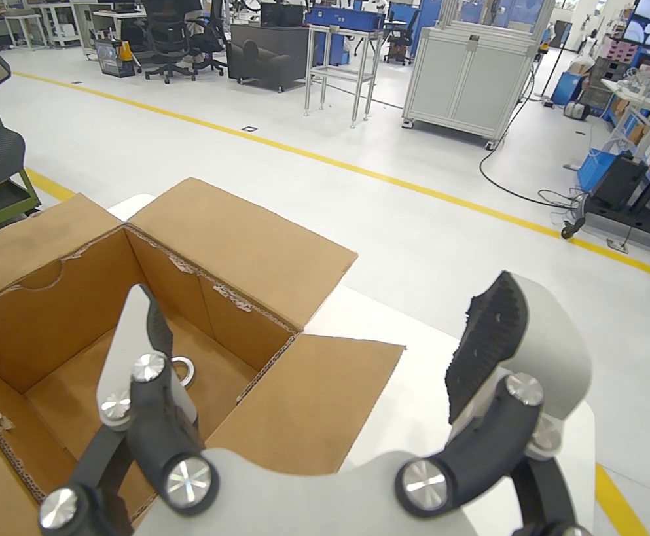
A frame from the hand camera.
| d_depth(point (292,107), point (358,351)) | 3.13m |
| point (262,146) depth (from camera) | 2.53m |
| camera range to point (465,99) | 2.74m |
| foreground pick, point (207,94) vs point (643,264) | point (643,264) |
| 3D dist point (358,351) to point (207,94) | 4.06m |
